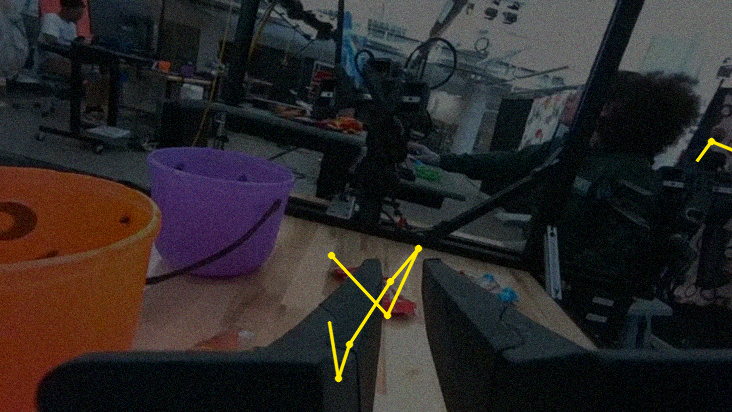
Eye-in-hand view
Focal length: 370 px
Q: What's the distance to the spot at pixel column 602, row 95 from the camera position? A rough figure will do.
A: Depth: 27 inches.
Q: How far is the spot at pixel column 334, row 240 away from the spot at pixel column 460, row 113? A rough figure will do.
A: I'd say 166 inches.
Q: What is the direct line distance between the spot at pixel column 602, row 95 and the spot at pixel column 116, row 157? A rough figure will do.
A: Approximately 168 inches.
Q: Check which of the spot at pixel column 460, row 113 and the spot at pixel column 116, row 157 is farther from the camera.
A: The spot at pixel column 460, row 113 is further away.
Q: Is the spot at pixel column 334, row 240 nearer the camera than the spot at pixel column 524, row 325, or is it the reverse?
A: I'd say the spot at pixel column 524, row 325.
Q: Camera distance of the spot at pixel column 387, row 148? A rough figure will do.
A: It's roughly 27 inches from the lens.
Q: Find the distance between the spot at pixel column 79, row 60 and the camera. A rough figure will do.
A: About 146 inches.
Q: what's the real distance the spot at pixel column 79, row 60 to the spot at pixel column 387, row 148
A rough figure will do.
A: Best guess: 175 inches.
